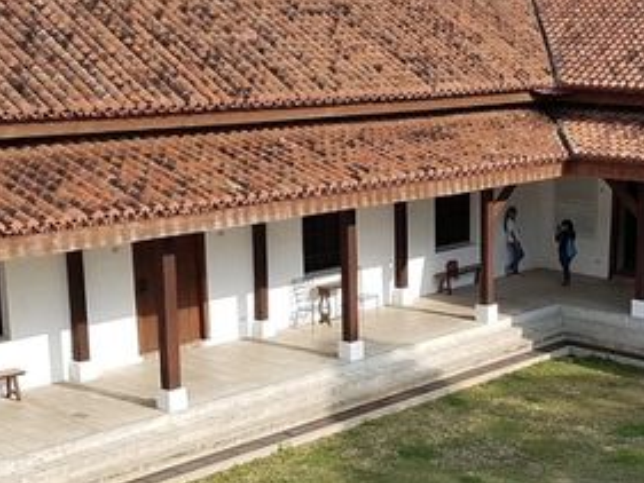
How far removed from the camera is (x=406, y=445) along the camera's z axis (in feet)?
47.7

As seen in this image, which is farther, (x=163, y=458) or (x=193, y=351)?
(x=193, y=351)

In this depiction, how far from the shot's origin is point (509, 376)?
1732 cm

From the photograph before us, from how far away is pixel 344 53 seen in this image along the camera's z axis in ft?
58.5

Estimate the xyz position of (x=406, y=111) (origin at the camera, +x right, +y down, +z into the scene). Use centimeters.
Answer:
(130, -199, 1810)

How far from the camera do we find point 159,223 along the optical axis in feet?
44.7

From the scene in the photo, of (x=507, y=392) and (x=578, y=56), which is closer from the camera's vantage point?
(x=507, y=392)

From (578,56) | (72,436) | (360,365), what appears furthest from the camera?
(578,56)

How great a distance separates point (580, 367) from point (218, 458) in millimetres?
6283

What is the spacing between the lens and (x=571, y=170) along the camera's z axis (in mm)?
18501

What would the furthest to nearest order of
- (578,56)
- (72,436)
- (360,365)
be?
(578,56) > (360,365) > (72,436)

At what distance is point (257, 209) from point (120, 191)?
164cm

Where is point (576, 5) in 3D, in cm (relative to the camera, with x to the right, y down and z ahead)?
(472, -439, 2175)

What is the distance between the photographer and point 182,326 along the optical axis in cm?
1724

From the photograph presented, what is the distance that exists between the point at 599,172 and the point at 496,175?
6.39 ft

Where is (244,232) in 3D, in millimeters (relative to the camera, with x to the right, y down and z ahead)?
(-1126, -131, 17788)

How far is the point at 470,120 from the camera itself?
18969 mm

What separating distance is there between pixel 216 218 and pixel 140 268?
296 centimetres

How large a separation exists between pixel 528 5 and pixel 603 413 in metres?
9.65

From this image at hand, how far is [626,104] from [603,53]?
1233 mm

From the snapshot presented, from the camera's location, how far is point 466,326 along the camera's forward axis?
60.1ft

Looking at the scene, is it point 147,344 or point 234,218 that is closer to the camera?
point 234,218

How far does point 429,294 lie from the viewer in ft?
67.1
